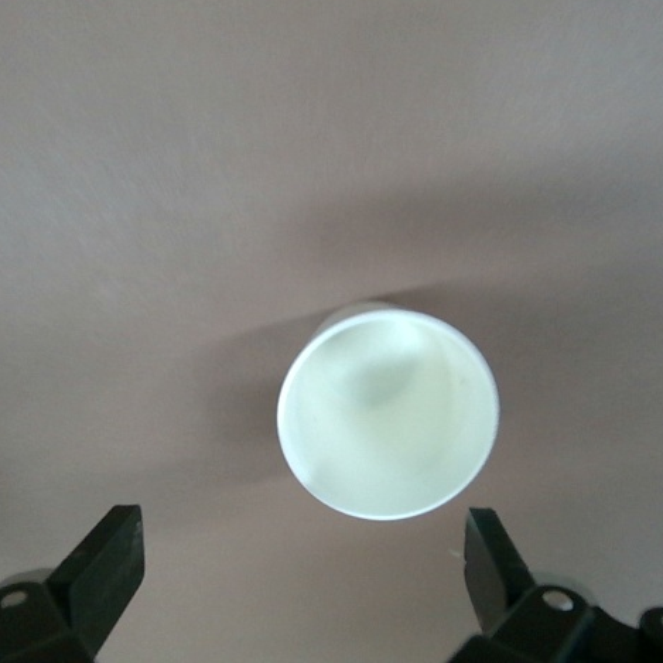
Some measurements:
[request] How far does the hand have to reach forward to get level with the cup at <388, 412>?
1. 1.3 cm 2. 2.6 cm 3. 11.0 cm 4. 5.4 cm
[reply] 3
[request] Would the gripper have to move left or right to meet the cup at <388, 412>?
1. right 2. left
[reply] 1
